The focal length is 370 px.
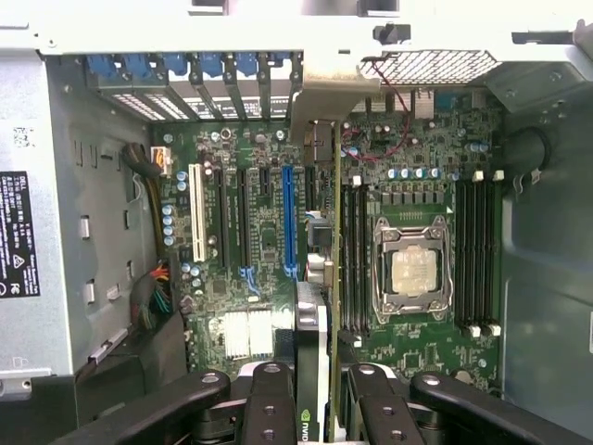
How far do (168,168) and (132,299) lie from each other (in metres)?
0.113

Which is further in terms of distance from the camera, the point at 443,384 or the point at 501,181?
the point at 501,181

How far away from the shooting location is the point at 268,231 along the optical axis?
33.8cm

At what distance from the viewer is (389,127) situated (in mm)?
334

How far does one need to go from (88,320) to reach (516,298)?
351 mm

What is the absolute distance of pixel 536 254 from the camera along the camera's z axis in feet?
1.019

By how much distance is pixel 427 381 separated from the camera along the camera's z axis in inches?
3.89

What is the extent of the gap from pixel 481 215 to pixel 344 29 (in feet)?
0.796

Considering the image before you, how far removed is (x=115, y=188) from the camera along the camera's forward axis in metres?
0.255

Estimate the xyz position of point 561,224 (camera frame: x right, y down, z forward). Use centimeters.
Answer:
(20.7, -0.2, 28.0)

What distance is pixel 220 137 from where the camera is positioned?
1.079ft

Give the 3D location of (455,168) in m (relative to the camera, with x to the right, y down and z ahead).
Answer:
(0.151, -0.055, 0.344)

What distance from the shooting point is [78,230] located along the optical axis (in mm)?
204

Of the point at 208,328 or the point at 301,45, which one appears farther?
the point at 208,328

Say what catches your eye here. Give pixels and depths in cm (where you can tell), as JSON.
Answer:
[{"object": "motherboard", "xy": [251, 232], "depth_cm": 33.7}, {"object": "gpu", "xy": [311, 320]}]

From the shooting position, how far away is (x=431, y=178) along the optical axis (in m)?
0.343

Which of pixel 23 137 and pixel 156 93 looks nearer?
pixel 23 137

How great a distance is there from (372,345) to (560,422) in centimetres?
15.6
